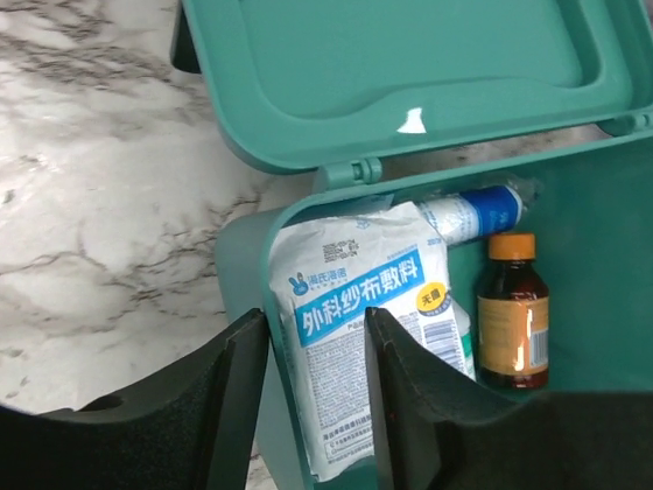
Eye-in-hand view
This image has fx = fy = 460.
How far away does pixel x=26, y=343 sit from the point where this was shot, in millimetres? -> 221 millimetres or so.
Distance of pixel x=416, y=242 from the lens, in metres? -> I'd estimate 0.215 metres.
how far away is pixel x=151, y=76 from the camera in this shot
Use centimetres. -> I'd say 23.9 centimetres.
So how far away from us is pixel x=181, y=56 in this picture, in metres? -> Estimated at 0.239 metres.
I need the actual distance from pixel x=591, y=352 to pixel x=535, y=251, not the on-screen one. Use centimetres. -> 7.4 centimetres
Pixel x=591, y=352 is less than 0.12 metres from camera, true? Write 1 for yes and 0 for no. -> 0
